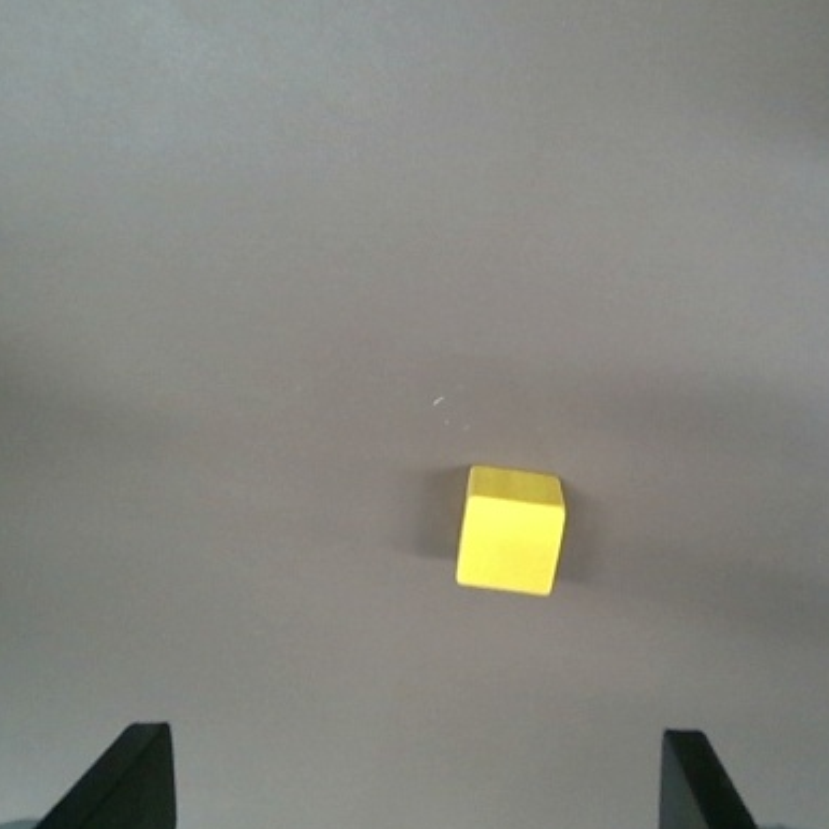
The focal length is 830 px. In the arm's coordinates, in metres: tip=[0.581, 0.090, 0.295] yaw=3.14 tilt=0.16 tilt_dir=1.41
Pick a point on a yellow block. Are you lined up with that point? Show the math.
Yellow block: pixel (514, 507)
Going straight down, the gripper lands at: (467, 410)
Gap right in the picture ≈ 0.024 m
Gap up in the picture ≈ -0.038 m
Picture right, in the arm's axes = (cos(yaw), sin(yaw)) = (cos(3.14), sin(3.14)) = (-1.000, 0.002)
Picture up, in the arm's axes = (-sin(yaw), cos(yaw)) = (-0.002, -1.000)
Move = gap right × picture right + gap up × picture up = 0.024 × (-1.000, 0.002) + (-0.038) × (-0.002, -1.000) = (-0.024, 0.038) m
Target = tip + move = (0.581, 0.090) + (-0.024, 0.038) = (0.557, 0.128) m
Distance to move = √((-0.024)² + 0.038²) = 0.045 m
Lined up (within 0.02 m)? 0.045 ≥ 0.02, so no
